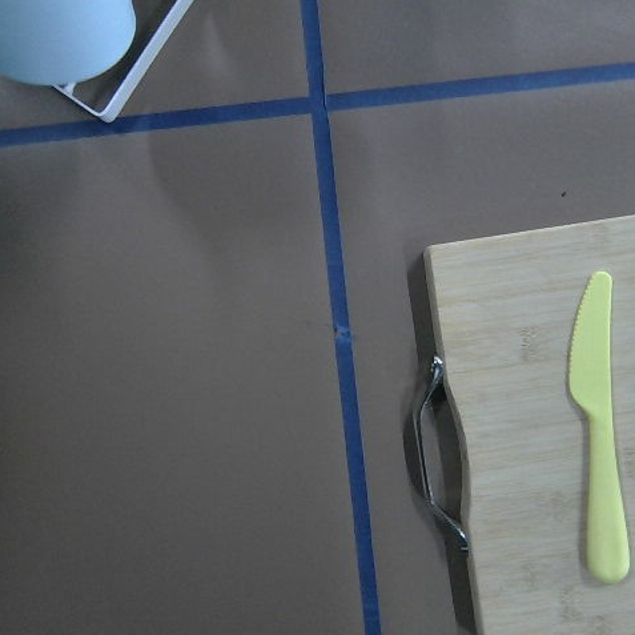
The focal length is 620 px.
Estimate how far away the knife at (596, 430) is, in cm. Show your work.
Physical size ≈ 17.2 cm
Edges: (587, 283), (606, 582)
Apparent size = √((606 - 587)² + (582 - 283)²) = 300 px
Distance from the camera = focal length · physical size / apparent size = 620 · 17.2 / 300 = 35.5 cm
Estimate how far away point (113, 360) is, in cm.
36.7
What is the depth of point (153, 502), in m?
0.368
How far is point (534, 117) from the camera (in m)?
0.361
